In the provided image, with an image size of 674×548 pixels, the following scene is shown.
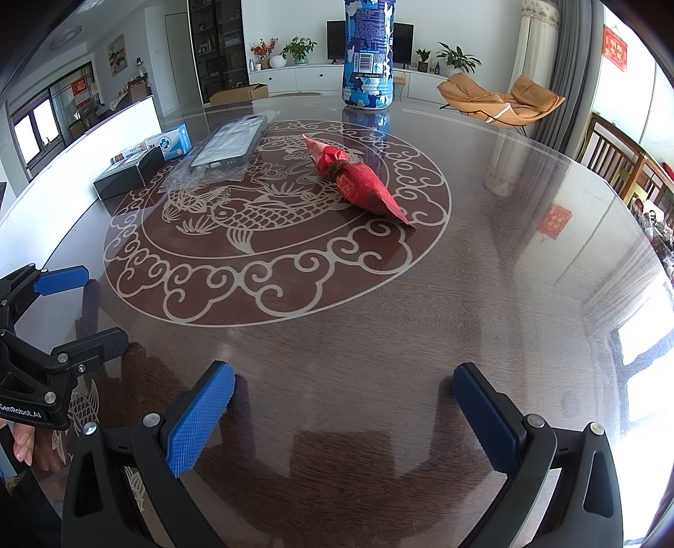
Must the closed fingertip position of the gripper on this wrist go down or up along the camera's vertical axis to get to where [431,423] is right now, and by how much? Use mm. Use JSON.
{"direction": "down", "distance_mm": 21}

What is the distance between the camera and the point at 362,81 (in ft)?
0.981

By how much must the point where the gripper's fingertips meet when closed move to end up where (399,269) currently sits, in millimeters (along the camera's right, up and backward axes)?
(32, 48, -16)

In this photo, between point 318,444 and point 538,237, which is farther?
point 538,237

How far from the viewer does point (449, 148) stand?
257 mm

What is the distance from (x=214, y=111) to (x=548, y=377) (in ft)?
2.185

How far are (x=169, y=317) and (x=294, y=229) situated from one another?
97 mm

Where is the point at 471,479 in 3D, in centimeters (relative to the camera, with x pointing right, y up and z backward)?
(5.6, -8.1, -7.8)

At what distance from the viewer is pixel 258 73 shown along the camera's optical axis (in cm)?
192.9

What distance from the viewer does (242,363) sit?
112mm

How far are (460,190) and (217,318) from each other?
211mm

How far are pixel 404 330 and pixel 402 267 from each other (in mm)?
40

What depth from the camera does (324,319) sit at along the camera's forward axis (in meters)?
0.126

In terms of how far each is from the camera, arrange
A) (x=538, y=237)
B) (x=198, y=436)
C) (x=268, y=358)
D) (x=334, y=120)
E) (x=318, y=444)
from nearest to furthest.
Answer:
(x=198, y=436), (x=318, y=444), (x=268, y=358), (x=538, y=237), (x=334, y=120)

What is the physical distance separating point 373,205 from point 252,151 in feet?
0.580

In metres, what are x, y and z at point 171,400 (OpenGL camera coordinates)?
(-0.083, -0.054, -0.098)

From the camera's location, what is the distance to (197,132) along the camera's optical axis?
32.9 cm

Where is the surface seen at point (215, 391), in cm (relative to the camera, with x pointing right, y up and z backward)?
(-4.8, -4.0, -8.7)

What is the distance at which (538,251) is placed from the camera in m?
0.157

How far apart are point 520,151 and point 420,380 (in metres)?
0.405

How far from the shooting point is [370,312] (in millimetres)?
128

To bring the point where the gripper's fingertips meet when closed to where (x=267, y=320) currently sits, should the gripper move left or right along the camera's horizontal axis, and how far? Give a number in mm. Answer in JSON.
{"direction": "left", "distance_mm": 38}

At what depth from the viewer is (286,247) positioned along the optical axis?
0.510 ft

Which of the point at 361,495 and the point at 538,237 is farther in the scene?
the point at 538,237

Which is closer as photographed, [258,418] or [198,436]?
[198,436]

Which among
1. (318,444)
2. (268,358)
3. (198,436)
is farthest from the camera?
(268,358)

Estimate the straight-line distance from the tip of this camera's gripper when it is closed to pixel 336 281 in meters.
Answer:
0.042
